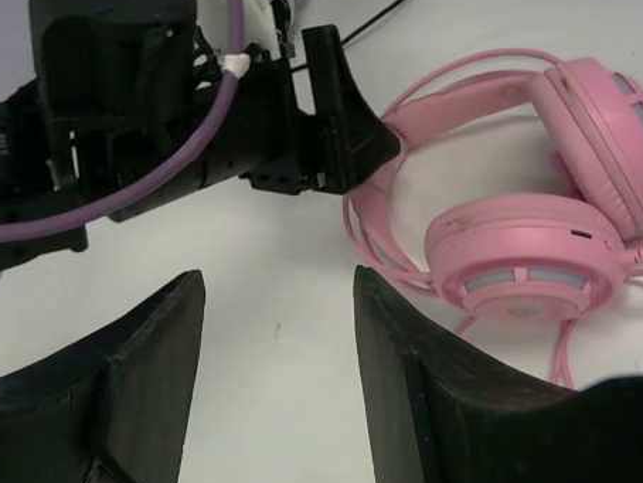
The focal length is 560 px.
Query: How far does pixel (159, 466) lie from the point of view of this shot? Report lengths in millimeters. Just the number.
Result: 103
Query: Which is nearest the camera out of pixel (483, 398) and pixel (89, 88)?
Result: pixel (483, 398)
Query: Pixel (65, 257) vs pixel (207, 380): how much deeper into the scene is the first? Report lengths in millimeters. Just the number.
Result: 156
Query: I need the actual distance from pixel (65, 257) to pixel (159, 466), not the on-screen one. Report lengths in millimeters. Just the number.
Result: 591
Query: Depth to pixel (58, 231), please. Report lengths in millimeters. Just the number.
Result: 240
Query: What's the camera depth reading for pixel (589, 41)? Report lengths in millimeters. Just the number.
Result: 402
